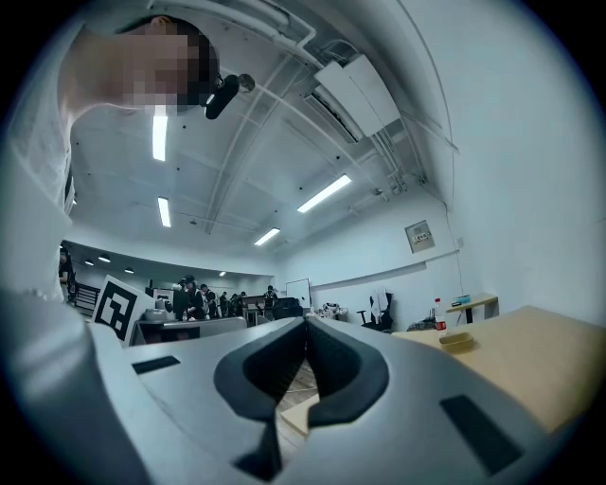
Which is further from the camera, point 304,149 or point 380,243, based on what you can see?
point 380,243

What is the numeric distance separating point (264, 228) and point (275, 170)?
2.28 m

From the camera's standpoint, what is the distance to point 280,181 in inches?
113.96

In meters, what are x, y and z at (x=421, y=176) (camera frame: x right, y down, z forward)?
(2.372, -1.405, 2.278)

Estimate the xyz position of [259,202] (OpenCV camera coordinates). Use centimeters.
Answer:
(-118.0, -109.9, 346.9)

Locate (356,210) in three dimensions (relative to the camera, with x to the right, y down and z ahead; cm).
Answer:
(131.4, -89.6, 353.9)

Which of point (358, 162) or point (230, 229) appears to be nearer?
point (358, 162)

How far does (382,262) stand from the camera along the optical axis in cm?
289.2

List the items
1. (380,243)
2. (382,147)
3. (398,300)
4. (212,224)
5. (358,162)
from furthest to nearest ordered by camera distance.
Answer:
1. (212,224)
2. (380,243)
3. (398,300)
4. (358,162)
5. (382,147)

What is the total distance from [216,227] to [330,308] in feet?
13.99

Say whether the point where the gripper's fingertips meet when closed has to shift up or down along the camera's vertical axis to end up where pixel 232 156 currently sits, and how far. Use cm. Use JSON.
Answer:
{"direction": "up", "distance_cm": 169.5}

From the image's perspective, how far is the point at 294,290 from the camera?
4.60m

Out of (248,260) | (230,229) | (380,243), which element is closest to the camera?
(380,243)

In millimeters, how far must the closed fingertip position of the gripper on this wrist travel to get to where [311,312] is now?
3314

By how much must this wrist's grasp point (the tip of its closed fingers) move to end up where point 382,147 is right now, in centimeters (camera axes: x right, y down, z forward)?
(124.9, -165.4, 179.1)

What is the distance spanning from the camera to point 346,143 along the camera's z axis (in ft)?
6.85

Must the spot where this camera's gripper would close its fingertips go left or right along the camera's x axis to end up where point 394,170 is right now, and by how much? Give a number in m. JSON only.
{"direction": "right", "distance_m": 1.679}

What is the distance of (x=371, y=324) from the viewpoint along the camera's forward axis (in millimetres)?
2547

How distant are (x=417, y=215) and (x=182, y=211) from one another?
6027 millimetres

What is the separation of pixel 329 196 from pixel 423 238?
88.35 inches

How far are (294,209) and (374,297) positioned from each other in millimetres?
2924

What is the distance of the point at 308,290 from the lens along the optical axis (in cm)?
417.3

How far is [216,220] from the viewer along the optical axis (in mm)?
3725

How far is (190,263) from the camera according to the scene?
385.3cm

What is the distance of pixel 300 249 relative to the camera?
16.407 ft

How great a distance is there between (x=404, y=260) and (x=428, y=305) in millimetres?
986

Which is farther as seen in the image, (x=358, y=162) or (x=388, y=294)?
(x=388, y=294)
